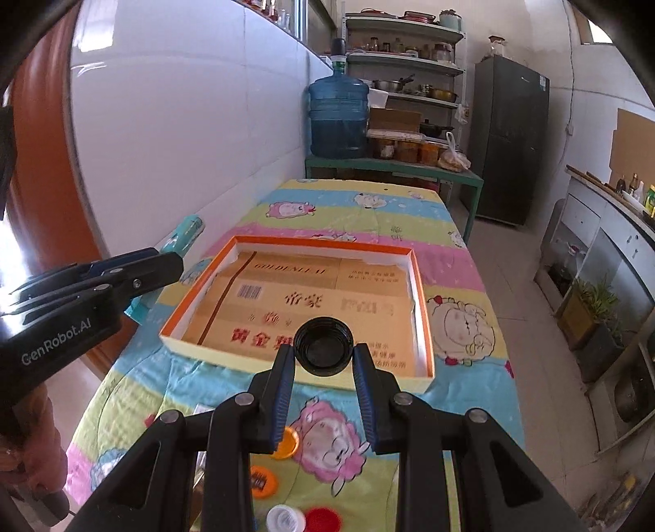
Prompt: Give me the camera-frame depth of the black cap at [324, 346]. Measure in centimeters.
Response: Around 12 centimeters

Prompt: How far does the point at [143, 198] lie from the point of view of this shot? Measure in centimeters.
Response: Around 28 centimeters

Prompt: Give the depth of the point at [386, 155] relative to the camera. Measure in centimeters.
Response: Around 101 centimeters

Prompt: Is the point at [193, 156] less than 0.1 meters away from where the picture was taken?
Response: No

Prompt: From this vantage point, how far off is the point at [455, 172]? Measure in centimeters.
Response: Around 94 centimeters

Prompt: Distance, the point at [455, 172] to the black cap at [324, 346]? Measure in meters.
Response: Around 1.14 meters

